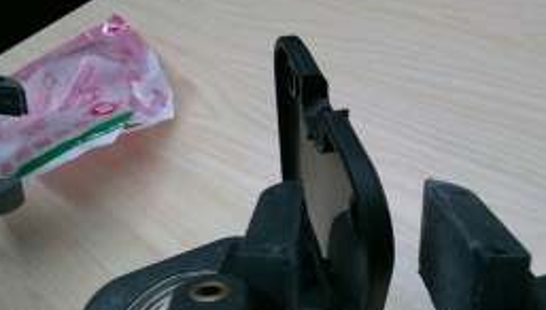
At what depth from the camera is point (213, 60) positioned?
0.422 m

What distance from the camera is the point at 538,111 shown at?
0.950 feet

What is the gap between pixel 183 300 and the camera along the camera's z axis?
67 mm

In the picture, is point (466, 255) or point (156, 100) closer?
point (466, 255)

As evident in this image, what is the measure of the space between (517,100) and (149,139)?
269mm

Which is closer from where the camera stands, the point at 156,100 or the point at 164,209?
the point at 164,209

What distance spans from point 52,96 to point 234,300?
1.178 ft

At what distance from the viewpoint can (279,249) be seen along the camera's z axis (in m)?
0.073

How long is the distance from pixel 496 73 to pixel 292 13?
0.201m

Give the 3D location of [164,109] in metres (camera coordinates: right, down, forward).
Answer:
(-0.079, -0.033, 0.356)

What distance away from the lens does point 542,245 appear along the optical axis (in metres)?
0.226

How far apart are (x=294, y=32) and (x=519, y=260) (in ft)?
1.237

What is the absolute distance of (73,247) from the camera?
1.015 ft

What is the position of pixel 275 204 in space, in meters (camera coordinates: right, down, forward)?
(0.001, 0.010, 0.090)

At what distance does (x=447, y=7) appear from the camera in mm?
396

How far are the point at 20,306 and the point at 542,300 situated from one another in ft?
0.992

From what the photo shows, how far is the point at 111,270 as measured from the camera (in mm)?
288

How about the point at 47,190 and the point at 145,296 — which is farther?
the point at 47,190

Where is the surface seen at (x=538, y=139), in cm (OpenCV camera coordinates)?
(16.7, -1.0, 27.4)

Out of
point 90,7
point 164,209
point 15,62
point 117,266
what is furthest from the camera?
point 90,7

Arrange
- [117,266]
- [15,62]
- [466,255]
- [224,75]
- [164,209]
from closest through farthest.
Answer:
[466,255] < [117,266] < [164,209] < [224,75] < [15,62]

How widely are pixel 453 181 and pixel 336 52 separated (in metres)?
0.165

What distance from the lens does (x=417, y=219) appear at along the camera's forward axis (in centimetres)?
25.6
